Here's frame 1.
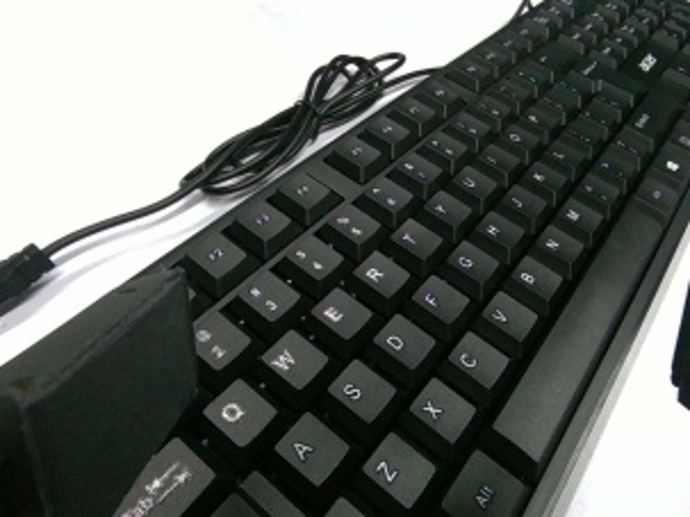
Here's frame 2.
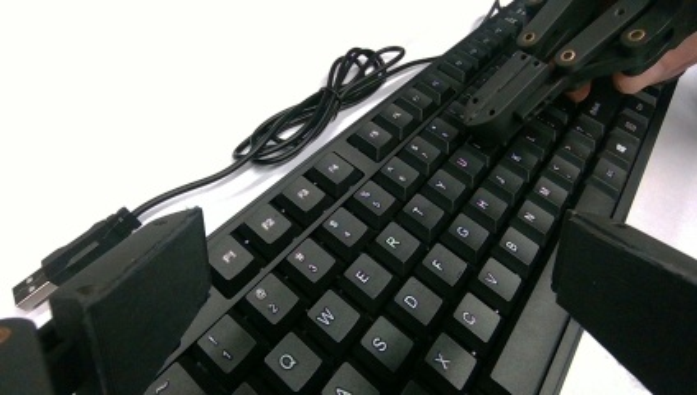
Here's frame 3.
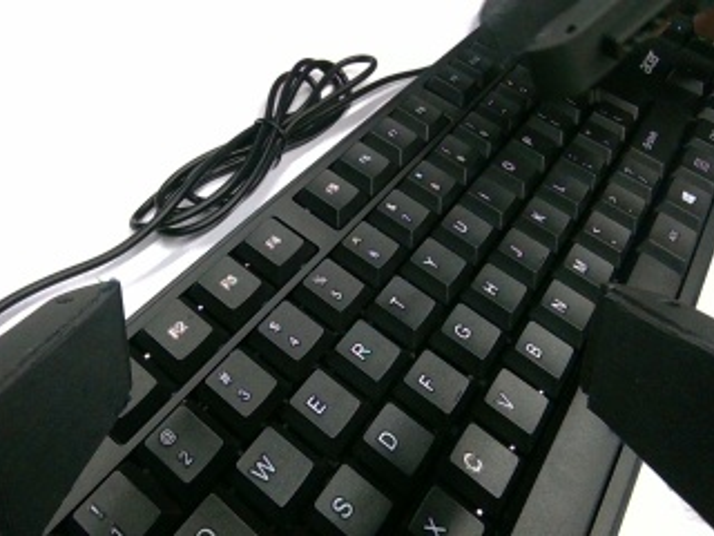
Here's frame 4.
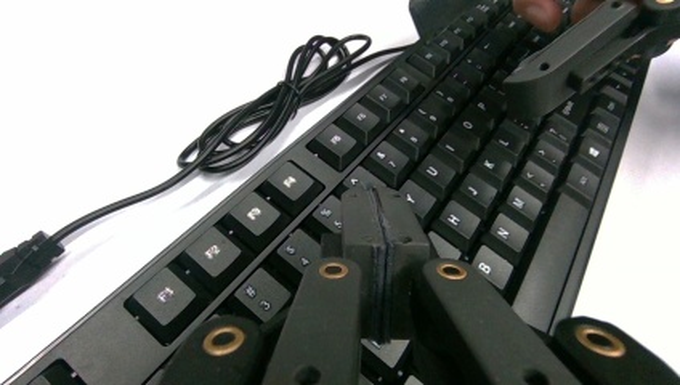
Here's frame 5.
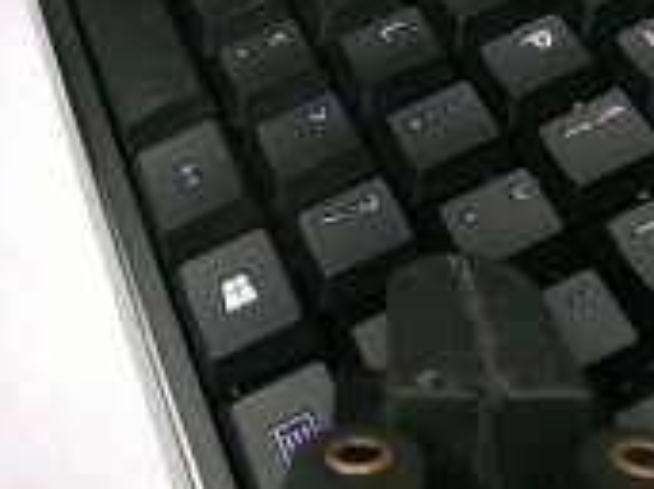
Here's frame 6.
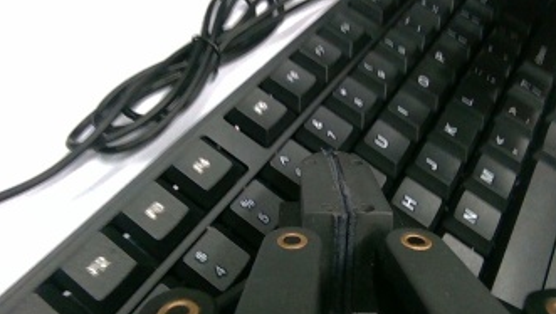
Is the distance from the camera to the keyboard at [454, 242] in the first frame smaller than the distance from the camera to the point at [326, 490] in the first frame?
No.
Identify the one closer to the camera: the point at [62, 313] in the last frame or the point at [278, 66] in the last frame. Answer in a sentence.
Comparing how far the point at [62, 313] in the last frame and the point at [278, 66] in the last frame are from the camera, the nearer is the point at [62, 313] in the last frame.
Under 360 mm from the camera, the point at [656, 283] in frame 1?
Yes.
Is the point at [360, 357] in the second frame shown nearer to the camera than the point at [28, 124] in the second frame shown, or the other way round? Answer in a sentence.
The nearer to the camera, of the point at [28, 124] in the second frame shown and the point at [360, 357] in the second frame shown, is the point at [360, 357] in the second frame shown.
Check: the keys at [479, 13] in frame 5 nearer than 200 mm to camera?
Yes.
